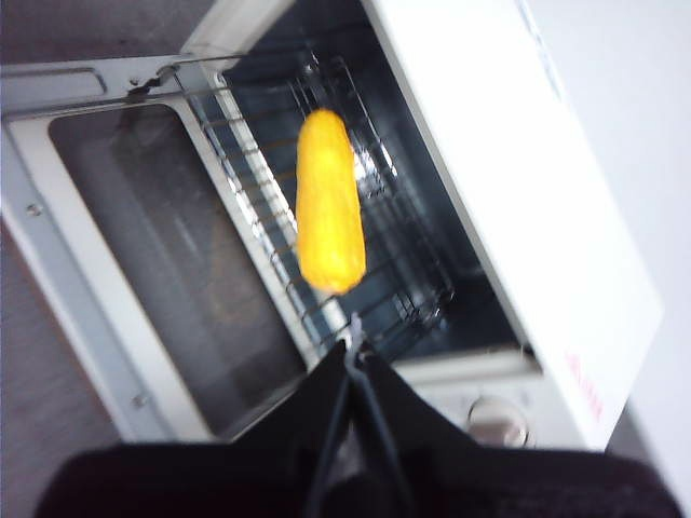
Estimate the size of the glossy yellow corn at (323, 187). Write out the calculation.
True size ≈ 12.5 cm
Opposite edges: (315, 111), (335, 293)
Apparent size = √((335 - 315)² + (293 - 111)²) = 183 px
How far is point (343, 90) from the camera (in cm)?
45.2
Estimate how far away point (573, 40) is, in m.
0.644
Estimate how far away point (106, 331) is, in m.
0.280
